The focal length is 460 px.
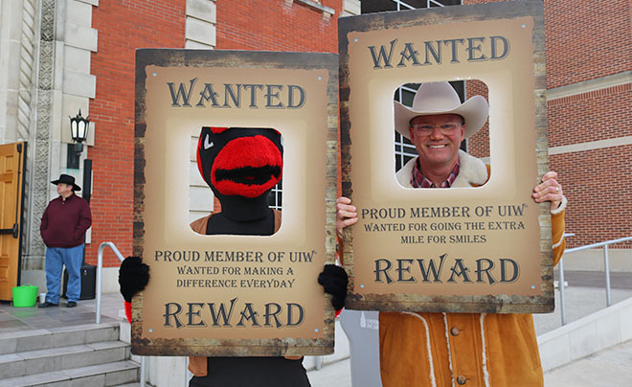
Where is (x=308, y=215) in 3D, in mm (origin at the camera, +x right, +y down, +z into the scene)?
(-25, 76, 1611)

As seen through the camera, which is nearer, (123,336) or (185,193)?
(185,193)

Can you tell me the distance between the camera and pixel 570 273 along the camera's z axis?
12.0 metres

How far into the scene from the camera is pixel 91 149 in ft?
23.8

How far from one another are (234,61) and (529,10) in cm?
105

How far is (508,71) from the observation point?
5.23ft

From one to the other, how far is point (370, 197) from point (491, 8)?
788mm

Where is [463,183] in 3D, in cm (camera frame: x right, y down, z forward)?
(56, -4, 172)

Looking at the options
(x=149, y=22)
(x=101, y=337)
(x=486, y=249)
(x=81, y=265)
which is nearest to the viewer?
(x=486, y=249)

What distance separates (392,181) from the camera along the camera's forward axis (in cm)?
164

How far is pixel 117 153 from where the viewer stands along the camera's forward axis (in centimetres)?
747

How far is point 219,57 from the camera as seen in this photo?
166cm

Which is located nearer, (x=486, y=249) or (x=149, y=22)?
(x=486, y=249)

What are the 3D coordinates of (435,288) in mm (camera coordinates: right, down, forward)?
(414, 331, 1589)

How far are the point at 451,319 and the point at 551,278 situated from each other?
385mm

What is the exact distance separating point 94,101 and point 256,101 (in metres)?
6.71

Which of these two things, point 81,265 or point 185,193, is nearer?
point 185,193

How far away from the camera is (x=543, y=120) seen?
5.15 ft

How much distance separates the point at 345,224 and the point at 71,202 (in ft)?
18.5

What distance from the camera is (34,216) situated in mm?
6781

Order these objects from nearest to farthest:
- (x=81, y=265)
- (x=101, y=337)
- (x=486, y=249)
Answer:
(x=486, y=249), (x=101, y=337), (x=81, y=265)

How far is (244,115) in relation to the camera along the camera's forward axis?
5.38 ft

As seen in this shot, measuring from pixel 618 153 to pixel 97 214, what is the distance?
1281 centimetres
